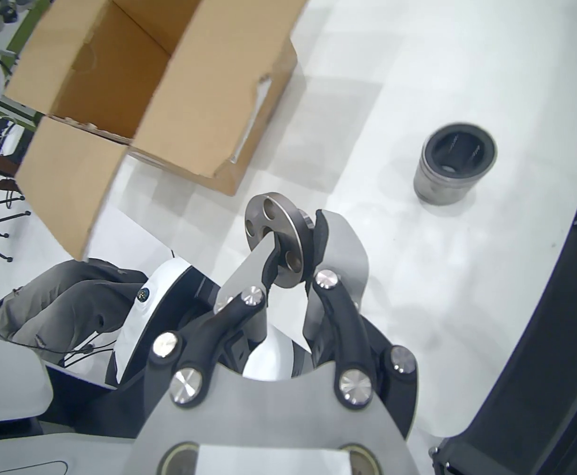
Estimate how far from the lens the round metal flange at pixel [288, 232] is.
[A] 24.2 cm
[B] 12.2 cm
B
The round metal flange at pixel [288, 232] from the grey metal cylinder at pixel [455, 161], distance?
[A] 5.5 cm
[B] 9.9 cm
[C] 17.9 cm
C
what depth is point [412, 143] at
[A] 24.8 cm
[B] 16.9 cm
A
